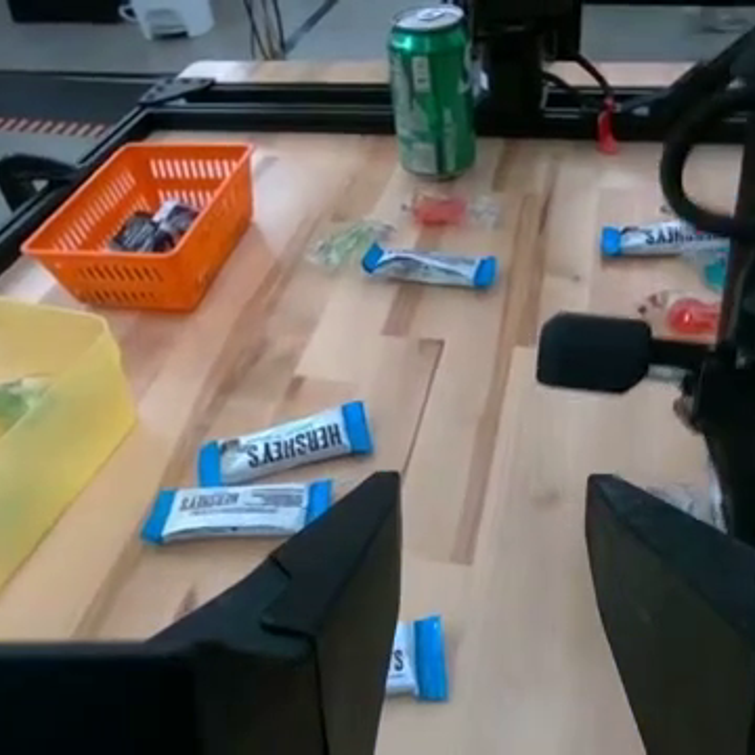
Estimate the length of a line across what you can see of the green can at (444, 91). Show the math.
True size ≈ 6.2 cm
Opposite edges: (393, 95), (473, 90)
Apparent size = √((473 - 393)² + (95 - 90)²) = 80 px
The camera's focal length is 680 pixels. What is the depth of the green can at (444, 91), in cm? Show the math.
Distance from the camera = focal length · true size / apparent size = 680 · 6.2 / 80 = 52.7 cm
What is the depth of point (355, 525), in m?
0.08
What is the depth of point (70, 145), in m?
2.64
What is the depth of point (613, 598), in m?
0.09
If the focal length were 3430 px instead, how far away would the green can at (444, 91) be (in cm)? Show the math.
Distance from the camera = focal length · true size / apparent size = 3430 · 6.2 / 80 = 265.8 cm
